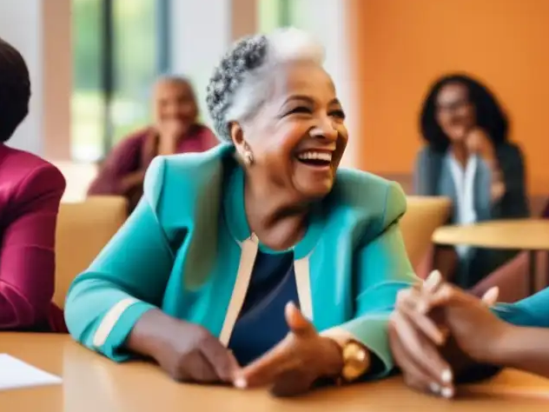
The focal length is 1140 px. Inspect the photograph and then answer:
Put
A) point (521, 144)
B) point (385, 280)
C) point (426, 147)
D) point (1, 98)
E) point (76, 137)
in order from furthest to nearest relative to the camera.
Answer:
1. point (521, 144)
2. point (76, 137)
3. point (426, 147)
4. point (1, 98)
5. point (385, 280)

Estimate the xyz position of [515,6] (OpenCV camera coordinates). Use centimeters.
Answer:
(184, -152, 858)

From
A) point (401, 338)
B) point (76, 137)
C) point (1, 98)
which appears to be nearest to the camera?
point (401, 338)

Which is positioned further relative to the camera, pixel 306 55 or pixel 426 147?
pixel 426 147

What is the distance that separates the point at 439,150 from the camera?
5.61 meters

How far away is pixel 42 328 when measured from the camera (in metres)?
2.17

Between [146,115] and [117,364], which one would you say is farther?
[146,115]

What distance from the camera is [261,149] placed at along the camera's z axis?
1877mm

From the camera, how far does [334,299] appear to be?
1.81 meters

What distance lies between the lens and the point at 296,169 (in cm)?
183

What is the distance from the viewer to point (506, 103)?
862cm

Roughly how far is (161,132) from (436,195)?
1433mm

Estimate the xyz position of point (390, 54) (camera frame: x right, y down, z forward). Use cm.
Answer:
(94, -122, 914)

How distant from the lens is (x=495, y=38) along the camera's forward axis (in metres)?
8.69

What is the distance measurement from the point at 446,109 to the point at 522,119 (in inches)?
126

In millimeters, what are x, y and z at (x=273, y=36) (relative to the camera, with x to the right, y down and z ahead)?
(-2, -288, 1934)

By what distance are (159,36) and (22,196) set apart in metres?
5.81

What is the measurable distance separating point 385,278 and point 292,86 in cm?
35

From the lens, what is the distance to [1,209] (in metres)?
2.23

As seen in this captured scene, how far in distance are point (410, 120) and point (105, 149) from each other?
116 inches

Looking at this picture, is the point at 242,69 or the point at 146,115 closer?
the point at 242,69

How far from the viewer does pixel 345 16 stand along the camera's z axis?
9.07m

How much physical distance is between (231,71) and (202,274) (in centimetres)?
35
